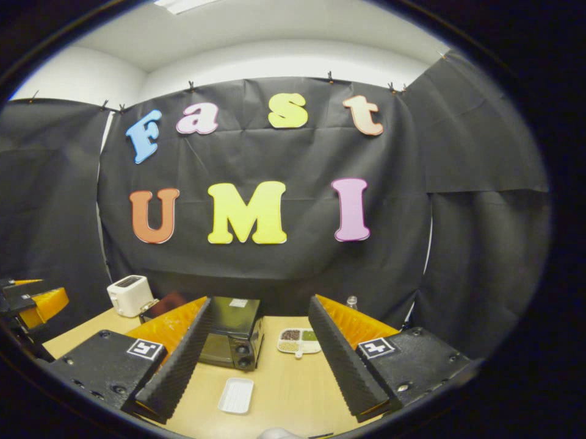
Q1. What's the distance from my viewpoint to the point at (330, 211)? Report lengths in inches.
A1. about 31.6 inches

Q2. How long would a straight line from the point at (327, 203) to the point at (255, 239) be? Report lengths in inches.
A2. about 13.5 inches

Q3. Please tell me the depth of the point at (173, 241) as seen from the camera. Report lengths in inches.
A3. about 29.8 inches

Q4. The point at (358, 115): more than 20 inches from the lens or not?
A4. yes

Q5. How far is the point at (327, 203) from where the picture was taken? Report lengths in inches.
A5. about 31.6 inches

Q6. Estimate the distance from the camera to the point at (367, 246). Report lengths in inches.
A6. about 32.2 inches

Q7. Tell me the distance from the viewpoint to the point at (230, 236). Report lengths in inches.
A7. about 31.4 inches

